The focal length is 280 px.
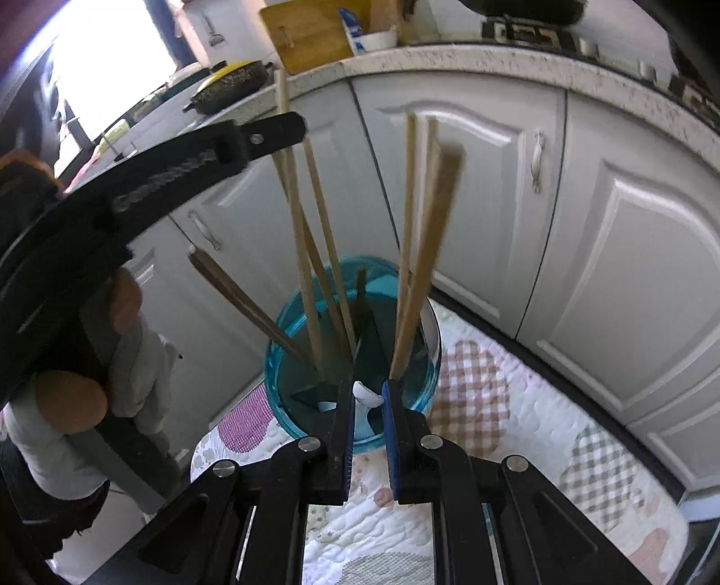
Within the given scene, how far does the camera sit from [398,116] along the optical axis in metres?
0.46

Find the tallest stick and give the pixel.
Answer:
(301, 246)

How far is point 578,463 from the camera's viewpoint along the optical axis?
178 mm

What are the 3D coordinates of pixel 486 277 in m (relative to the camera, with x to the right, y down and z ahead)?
(0.312, -0.107, 0.647)

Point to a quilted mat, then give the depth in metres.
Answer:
[495,405], 0.239 metres

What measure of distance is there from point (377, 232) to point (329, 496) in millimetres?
798

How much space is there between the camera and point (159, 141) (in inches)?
23.95

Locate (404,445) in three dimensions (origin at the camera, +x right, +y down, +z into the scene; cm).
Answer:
(1.3, 3.8, 7.8)

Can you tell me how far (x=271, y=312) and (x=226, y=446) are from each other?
45.5 cm

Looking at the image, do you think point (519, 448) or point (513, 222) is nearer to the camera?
point (519, 448)

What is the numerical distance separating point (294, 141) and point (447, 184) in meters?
0.10

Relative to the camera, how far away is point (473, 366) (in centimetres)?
26.7

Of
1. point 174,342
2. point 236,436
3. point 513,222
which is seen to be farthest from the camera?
point 174,342

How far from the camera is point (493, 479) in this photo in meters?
0.06

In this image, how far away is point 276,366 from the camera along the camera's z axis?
0.19m

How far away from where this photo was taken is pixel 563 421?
206 mm

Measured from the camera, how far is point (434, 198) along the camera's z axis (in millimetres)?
69

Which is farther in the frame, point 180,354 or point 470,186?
point 180,354

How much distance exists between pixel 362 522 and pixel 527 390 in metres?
0.20
